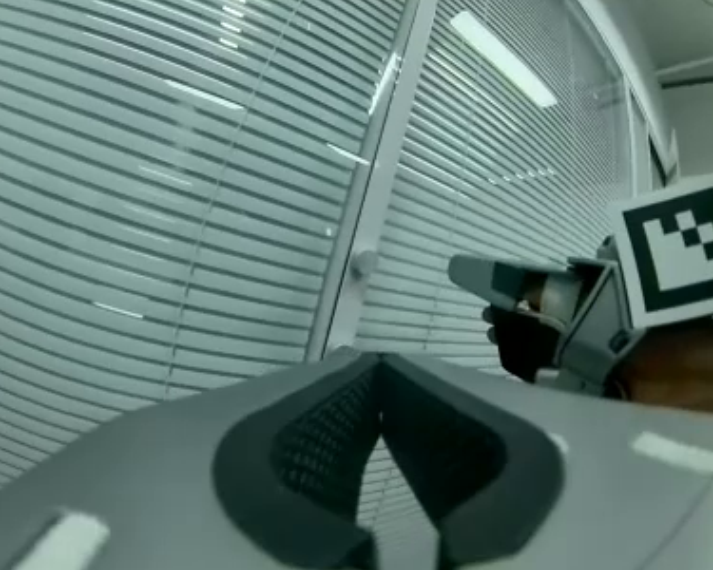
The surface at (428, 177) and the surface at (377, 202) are 12.3cm apart.
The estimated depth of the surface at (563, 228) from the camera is 60.9cm.
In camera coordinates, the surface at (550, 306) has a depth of 14.0cm.
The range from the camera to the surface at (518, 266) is 15.6cm.
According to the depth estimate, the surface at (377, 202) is 33.4cm from the camera.
